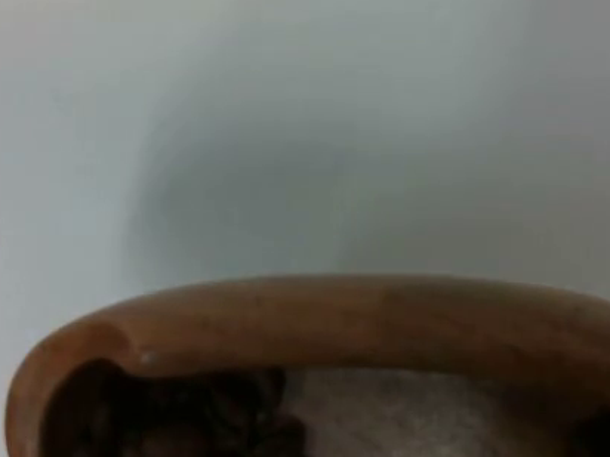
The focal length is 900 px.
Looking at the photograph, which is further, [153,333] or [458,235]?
[458,235]

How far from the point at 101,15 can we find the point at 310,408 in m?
0.098

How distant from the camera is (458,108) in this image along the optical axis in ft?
0.596

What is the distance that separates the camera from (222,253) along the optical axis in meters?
0.188

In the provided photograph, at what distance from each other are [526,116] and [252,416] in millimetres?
86

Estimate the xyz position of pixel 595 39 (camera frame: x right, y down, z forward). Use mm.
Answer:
(58, -38, 178)

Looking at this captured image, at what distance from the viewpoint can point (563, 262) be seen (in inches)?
7.13

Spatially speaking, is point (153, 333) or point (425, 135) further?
point (425, 135)

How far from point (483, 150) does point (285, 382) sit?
0.072 m

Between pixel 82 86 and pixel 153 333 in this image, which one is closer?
pixel 153 333

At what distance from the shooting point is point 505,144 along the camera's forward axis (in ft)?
0.594

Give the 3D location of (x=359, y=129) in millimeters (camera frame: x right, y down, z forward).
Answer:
(11, -20, 184)

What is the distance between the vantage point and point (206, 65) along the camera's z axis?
0.611ft

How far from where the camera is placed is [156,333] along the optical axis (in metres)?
0.119

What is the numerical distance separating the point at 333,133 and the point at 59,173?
5.8 cm

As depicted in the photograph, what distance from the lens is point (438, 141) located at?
0.182 metres

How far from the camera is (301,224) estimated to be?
186 millimetres

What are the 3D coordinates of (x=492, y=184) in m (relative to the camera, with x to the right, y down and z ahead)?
(0.038, -0.009, 0.182)

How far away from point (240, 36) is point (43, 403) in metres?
0.089

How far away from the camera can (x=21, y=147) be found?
19.1 centimetres
